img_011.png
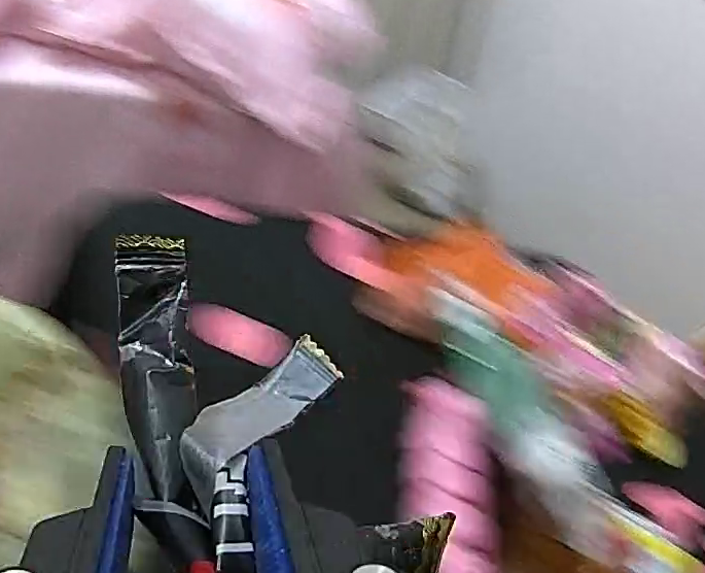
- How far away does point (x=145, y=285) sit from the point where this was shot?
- 0.15 meters
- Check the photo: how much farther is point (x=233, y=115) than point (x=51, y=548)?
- 0.47 meters
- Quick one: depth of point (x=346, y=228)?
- 0.56 meters
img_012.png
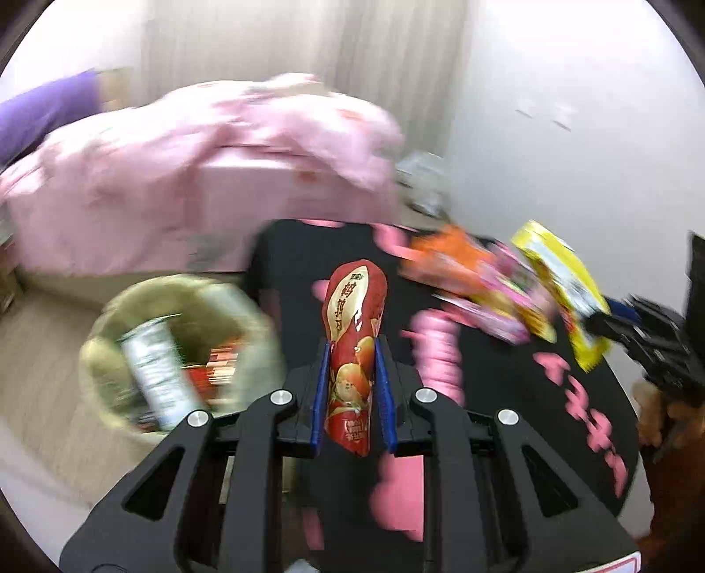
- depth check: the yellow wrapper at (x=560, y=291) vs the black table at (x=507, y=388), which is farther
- The black table
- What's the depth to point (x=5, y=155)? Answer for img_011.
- 0.53 meters
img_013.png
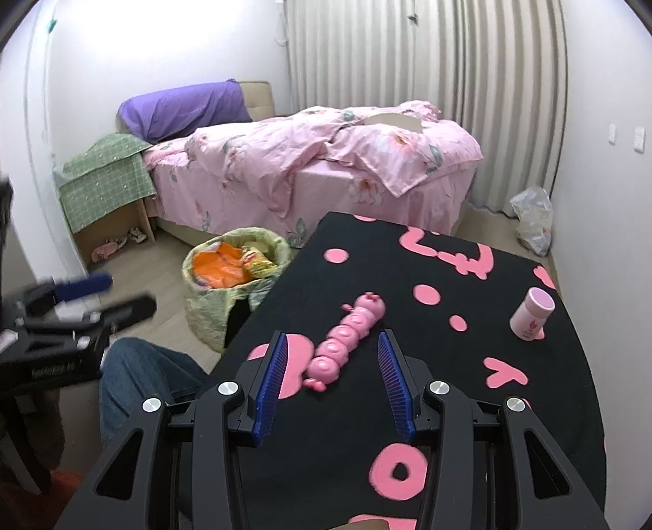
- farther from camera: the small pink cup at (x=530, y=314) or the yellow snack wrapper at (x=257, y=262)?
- The yellow snack wrapper
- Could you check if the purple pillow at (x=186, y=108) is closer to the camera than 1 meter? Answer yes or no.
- No
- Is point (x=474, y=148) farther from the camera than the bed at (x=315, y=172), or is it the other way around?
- Point (x=474, y=148)
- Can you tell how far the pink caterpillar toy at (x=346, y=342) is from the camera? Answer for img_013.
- 0.29 meters
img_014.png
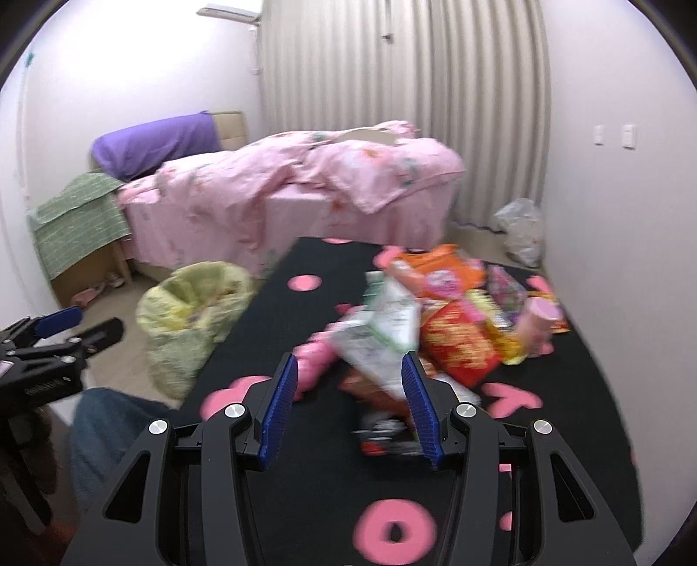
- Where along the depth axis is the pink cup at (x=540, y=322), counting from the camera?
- 0.27 meters
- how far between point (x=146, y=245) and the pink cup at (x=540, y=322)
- 1.67 meters
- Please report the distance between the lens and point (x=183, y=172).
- 0.72 meters
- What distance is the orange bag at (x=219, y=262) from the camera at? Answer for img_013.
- 0.50 meters
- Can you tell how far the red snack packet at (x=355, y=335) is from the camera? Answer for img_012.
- 0.11 meters
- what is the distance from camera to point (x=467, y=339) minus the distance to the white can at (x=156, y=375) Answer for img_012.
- 0.07 meters
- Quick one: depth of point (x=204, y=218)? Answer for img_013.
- 1.19 meters
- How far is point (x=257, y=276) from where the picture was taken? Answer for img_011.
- 0.44 meters
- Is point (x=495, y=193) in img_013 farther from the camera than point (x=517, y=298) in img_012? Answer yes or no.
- Yes
